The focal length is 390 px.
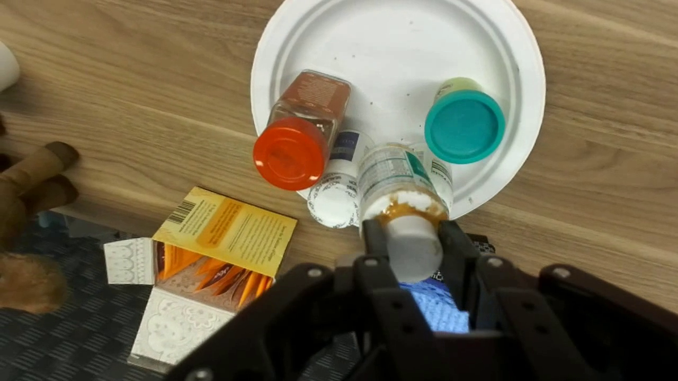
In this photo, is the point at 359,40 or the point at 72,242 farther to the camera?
the point at 72,242

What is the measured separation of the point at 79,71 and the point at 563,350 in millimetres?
411

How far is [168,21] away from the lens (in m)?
0.31

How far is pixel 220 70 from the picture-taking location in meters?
0.32

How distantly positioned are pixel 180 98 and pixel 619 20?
0.34m

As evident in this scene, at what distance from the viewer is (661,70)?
0.27 metres

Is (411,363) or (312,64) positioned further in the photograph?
(312,64)

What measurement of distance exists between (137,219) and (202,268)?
0.12 meters

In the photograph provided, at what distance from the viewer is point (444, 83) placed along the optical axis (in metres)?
0.29

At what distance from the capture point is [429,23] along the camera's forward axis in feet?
0.90

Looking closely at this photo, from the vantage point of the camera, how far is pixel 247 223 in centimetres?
37.5

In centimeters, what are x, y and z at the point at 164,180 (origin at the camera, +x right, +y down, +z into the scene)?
(-18.1, -1.3, 40.1)

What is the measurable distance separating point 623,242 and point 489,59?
0.702ft

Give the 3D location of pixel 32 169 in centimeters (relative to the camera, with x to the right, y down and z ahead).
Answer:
(-28.9, -2.2, 36.5)

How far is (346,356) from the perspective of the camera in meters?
0.59

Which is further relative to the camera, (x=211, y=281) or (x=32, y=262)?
(x=211, y=281)

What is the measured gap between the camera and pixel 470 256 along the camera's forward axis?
0.13 metres

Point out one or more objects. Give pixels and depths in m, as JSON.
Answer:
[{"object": "green-labelled bottle", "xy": [393, 174], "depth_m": 0.190}]
